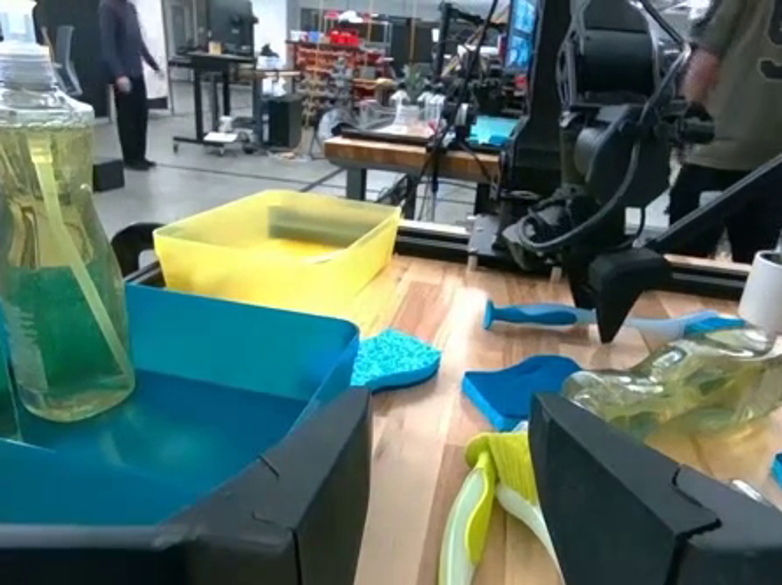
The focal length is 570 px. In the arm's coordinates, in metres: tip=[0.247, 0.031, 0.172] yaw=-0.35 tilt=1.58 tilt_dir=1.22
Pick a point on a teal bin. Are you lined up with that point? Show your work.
Teal bin: pixel (225, 394)
Where the gripper would land if it went straight down: below the image
Offset right in the image ≈ -0.136 m
Offset up in the image ≈ 0.279 m
Image right, in the arm's axes = (cos(yaw), sin(yaw)) = (cos(-0.35), sin(-0.35)) = (0.939, -0.343)
Image up, in the arm's axes = (-sin(yaw), cos(yaw)) = (0.343, 0.939)
Move = offset right * image right + offset up * image up = -0.136 * (0.939, -0.343) + 0.279 * (0.343, 0.939) = (-0.032, 0.309) m
New position = tip + move = (0.247, 0.031) + (-0.032, 0.309) = (0.215, 0.340) m
Distance to move = sqrt((-0.032)^2 + 0.309^2) = 0.311 m
Lined up (within 0.02 m)? 0.311 >= 0.02, so no
